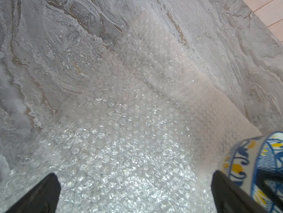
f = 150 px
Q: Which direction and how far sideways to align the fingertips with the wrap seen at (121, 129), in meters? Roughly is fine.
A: 0.02 meters to the left
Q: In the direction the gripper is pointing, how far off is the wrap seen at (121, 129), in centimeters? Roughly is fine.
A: 10 centimeters
